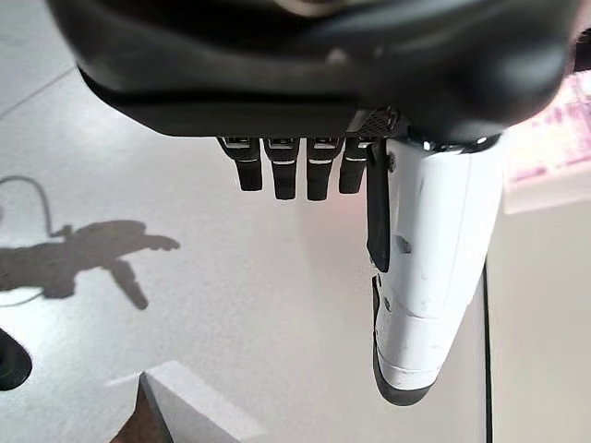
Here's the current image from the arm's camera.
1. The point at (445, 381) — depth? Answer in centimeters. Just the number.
115.4
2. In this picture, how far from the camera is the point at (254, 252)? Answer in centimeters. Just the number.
76.1
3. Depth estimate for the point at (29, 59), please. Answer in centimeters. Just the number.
54.5
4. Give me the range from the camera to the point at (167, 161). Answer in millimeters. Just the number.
670
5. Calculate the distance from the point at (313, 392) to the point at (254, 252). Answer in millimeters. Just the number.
387
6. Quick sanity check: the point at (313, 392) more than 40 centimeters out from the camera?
Yes
